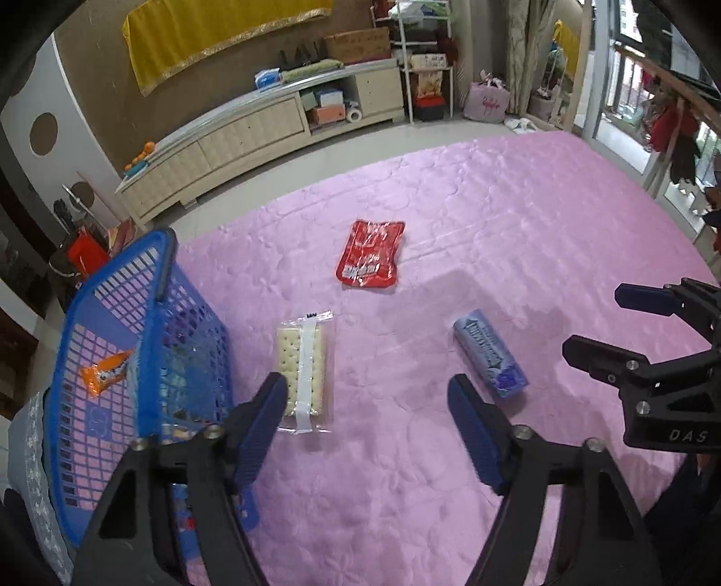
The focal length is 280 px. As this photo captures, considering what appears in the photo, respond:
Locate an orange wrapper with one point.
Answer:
(106, 373)

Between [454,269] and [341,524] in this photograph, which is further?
[454,269]

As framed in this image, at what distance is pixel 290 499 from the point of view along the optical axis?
16.1 cm

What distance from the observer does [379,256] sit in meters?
0.25

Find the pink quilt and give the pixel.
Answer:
[518, 217]

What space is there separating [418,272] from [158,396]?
0.21 m

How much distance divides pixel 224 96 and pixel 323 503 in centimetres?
161.4

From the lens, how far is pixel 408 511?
0.492 feet

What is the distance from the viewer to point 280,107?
0.95 meters

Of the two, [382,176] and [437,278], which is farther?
[382,176]

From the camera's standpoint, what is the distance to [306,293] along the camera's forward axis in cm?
24.7

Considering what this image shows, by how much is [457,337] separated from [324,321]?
0.11 metres

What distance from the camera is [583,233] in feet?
0.72

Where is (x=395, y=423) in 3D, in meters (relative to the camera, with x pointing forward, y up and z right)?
(0.182, -0.086, 0.022)

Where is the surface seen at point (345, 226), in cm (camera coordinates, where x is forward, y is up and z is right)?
(27.8, 7.9, -2.0)

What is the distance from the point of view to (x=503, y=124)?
1.15 metres

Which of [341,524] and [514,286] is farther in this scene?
[514,286]

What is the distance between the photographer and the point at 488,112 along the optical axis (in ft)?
3.68

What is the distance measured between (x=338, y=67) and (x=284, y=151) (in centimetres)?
49.0
